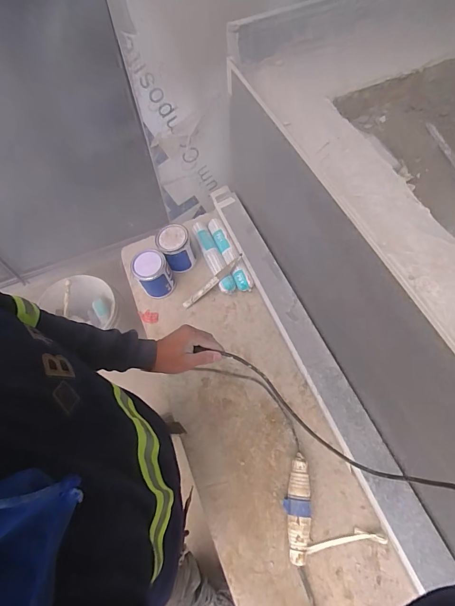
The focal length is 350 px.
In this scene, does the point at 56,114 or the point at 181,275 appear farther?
the point at 56,114

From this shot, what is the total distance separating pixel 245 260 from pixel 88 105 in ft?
2.493

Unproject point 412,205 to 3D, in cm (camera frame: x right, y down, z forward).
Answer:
(33.7, -17.8, 63.8)

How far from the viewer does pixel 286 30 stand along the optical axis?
821mm

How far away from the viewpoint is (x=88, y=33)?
3.152 ft

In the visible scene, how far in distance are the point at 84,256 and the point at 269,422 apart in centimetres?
108.0

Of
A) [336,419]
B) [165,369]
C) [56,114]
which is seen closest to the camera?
[165,369]

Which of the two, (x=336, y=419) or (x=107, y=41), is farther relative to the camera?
(x=107, y=41)

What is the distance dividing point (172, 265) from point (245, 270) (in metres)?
0.233

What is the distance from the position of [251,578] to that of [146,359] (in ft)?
1.832

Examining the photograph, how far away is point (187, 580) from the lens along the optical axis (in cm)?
74.8

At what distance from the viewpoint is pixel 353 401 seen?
2.720 feet

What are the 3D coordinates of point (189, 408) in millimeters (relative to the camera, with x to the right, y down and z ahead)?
(-101, 281, 927)

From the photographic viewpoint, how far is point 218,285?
3.402 feet

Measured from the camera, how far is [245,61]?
845 mm

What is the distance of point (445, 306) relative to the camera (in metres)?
0.545

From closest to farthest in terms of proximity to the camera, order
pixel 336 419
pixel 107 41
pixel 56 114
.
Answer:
pixel 336 419 < pixel 107 41 < pixel 56 114

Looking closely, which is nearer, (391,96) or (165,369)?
(165,369)

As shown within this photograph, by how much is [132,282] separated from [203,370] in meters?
0.394

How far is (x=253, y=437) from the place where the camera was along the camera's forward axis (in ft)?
2.864

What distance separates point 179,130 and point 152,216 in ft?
1.231

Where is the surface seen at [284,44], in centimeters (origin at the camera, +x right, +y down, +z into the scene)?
(13.8, -62.4, 84.2)

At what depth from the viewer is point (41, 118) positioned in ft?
4.214
